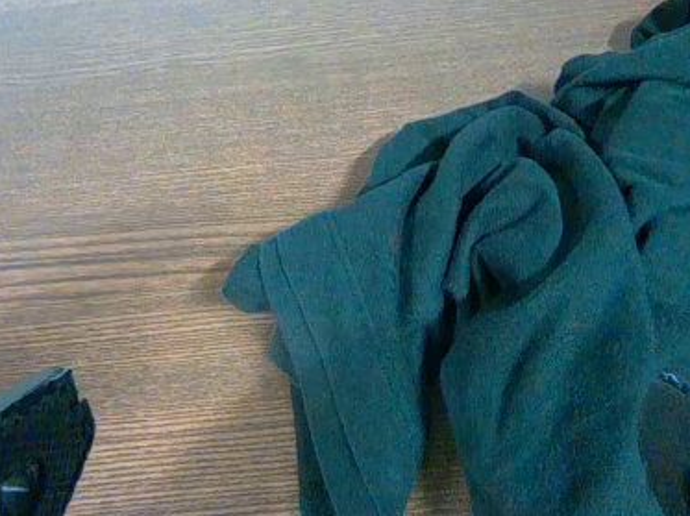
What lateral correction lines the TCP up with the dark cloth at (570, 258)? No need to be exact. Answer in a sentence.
The lateral offset of the dark cloth at (570, 258) from the gripper fingertips is 0.06 metres right.
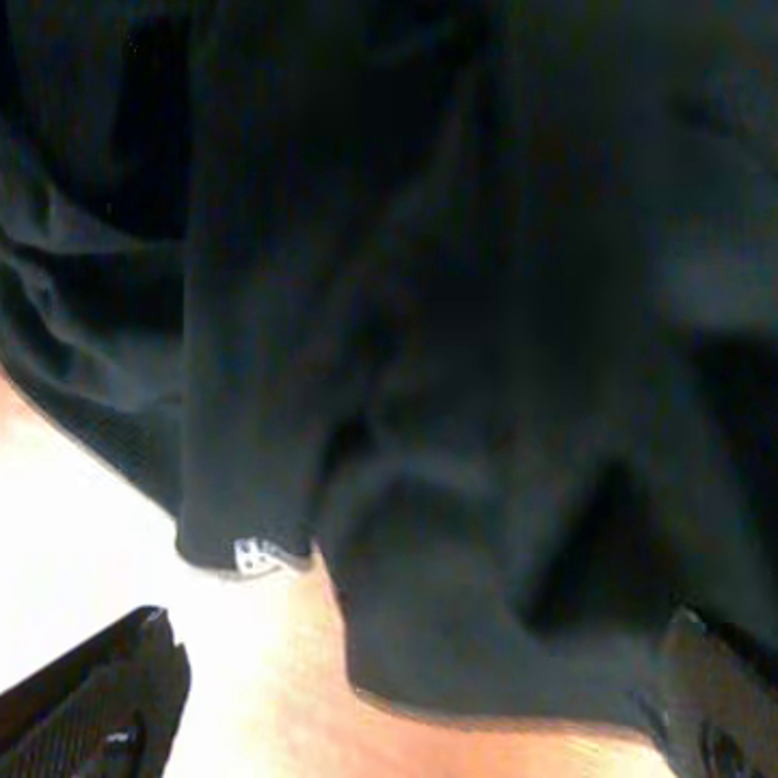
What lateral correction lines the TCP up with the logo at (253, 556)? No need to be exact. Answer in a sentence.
The lateral offset of the logo at (253, 556) from the gripper fingertips is 0.05 metres left.
